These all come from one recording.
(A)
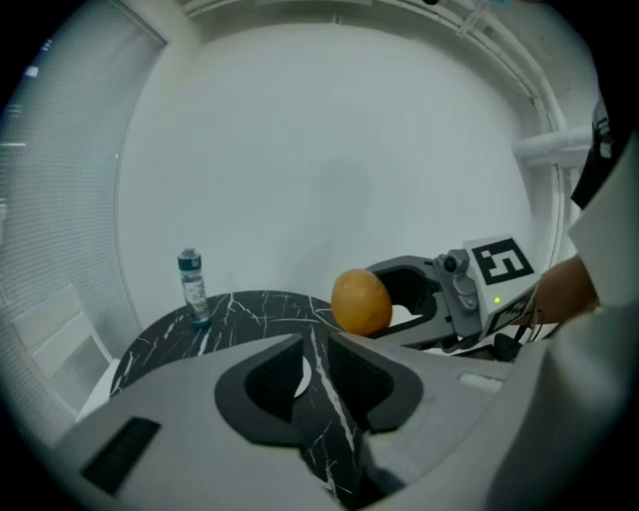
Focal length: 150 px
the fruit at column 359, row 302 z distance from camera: 13.8 centimetres.
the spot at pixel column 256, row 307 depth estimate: 56.7 centimetres.
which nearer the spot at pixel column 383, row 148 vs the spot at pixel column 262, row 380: The spot at pixel column 262, row 380.
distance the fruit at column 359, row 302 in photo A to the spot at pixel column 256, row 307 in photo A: 54.7 centimetres.
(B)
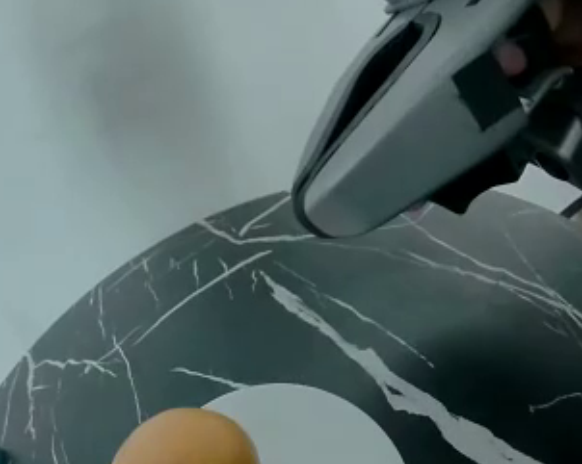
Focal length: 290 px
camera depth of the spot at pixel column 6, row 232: 37.7 centimetres.
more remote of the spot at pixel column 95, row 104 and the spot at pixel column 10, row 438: The spot at pixel column 95, row 104.
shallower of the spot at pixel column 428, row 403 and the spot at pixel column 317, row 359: The spot at pixel column 428, row 403.
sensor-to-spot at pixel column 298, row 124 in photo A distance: 61.0 centimetres.
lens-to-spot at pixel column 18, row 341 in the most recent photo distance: 42.0 centimetres.
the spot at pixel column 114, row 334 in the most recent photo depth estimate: 27.8 centimetres.
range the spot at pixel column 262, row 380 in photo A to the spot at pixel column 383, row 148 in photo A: 89.9 centimetres.
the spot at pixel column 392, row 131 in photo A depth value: 60.0 centimetres.
